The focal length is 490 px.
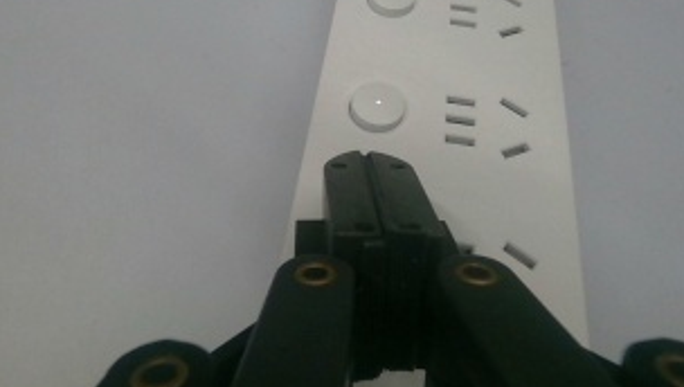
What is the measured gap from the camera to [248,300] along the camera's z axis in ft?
0.445

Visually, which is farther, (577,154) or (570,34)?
(570,34)

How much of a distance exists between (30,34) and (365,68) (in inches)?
5.06

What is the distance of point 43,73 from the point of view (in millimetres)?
164

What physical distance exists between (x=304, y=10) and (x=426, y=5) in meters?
0.056

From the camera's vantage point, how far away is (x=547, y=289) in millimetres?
114

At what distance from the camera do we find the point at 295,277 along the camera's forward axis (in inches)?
2.79

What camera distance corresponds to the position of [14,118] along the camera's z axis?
154 millimetres

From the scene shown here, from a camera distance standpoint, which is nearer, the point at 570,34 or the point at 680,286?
the point at 680,286

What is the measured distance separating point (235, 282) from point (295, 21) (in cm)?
10.4

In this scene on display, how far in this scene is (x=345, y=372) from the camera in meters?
0.055

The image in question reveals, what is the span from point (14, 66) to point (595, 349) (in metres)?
0.205

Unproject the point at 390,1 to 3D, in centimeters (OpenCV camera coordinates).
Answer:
(1.5, -6.0, 15.0)

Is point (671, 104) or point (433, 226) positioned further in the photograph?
point (671, 104)

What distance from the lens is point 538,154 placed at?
130mm

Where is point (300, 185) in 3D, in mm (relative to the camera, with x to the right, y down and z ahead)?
(-9, -2, 99)

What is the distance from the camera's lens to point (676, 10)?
20.6 centimetres

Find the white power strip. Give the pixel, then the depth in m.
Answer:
(464, 64), 0.143 m
